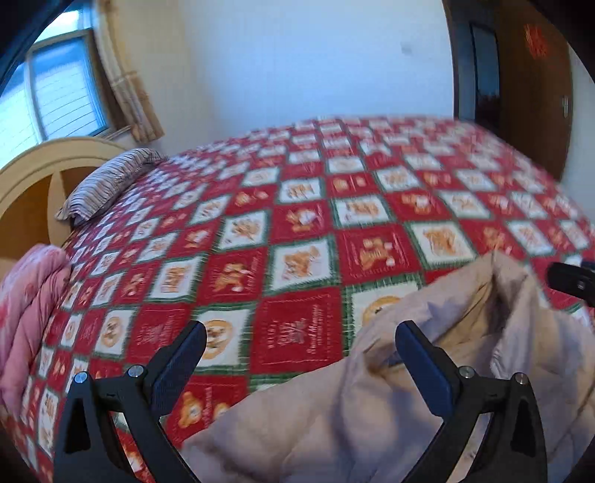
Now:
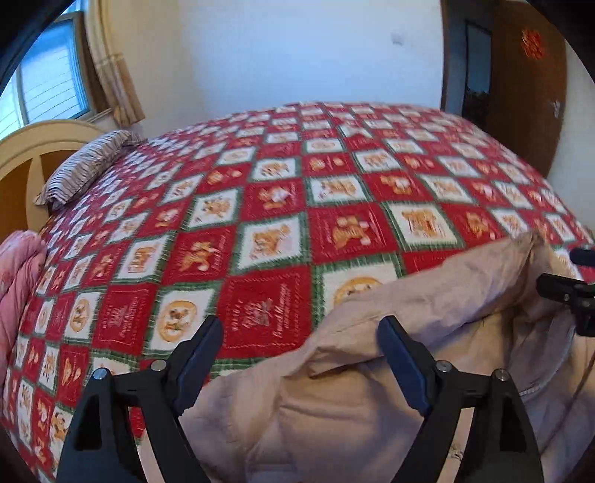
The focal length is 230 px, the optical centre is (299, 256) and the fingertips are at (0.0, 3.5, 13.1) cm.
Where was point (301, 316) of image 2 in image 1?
[333, 334]
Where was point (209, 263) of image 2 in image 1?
[243, 284]
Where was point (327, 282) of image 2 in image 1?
[355, 302]
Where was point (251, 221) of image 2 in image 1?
[281, 244]
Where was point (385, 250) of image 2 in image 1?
[408, 270]
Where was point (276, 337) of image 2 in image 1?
[310, 354]
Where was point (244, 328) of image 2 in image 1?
[279, 346]
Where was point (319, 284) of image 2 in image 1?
[349, 304]
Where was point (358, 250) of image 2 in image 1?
[383, 271]
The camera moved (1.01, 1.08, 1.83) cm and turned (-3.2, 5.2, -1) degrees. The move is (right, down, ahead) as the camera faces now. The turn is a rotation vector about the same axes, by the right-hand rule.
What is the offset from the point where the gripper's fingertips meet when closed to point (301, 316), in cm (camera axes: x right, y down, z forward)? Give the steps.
In image 1: (333, 334)
Lens distortion: small
Corrected for the turn = (333, 334) rotated by (3.2, -5.2, 1) degrees = (310, 320)
Parallax in x = 310 - 301 = 9 px, too small to triangulate
Depth: about 20.2 cm
Right of the camera: about 0.1 cm
Down from the camera: about 5.4 cm
Offset = (right, down, depth) - fingertips = (0.1, 5.4, 20.2) - (0.0, 3.5, 13.1) = (0.1, 1.9, 7.1) cm
Between the fingers? no
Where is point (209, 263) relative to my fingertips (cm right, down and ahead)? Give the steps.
In image 1: (243, 284)
Lens distortion: too large to triangulate
Depth: about 26.3 cm
Right of the camera: about -10.8 cm
Down from the camera: about 0.8 cm
Offset = (right, down, depth) - fingertips = (-10.8, 0.8, 26.3) - (0.0, 3.5, 13.1) = (-10.8, -2.7, 13.2) cm
Between the fingers? no
